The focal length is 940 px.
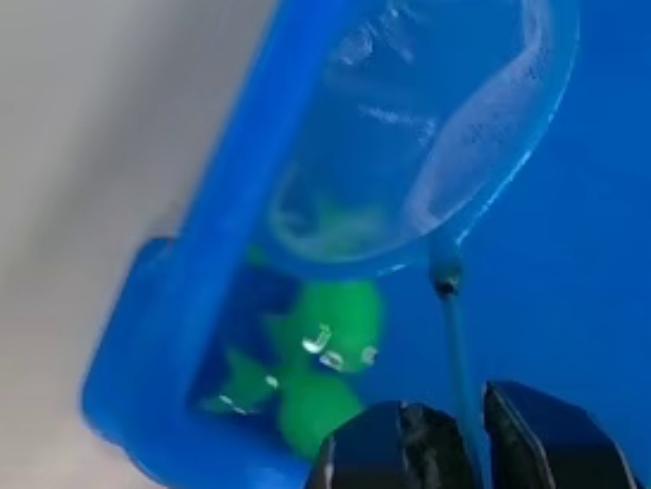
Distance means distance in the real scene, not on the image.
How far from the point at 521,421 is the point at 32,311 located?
0.154 m

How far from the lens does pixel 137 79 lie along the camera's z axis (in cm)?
22.0

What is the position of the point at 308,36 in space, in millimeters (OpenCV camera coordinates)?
(-3, -35, 166)

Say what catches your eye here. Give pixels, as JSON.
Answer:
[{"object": "net", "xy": [435, 103]}]

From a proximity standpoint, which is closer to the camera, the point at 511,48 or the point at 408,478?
the point at 408,478

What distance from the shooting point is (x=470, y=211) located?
0.545 ft

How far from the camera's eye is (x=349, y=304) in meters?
0.205

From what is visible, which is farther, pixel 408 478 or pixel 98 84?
pixel 98 84

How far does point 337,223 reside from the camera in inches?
7.06

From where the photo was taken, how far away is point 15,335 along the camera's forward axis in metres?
0.205

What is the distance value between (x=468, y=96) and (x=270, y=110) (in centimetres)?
4.2

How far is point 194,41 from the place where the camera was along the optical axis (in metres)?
0.225

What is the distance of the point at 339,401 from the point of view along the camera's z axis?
0.662 ft

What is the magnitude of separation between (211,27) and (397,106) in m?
0.060

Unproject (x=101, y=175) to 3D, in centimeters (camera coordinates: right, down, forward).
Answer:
(-4.9, -1.5, 21.5)

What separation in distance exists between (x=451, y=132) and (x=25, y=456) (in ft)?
0.373

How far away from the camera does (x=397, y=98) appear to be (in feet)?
0.621

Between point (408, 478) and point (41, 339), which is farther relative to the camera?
point (41, 339)
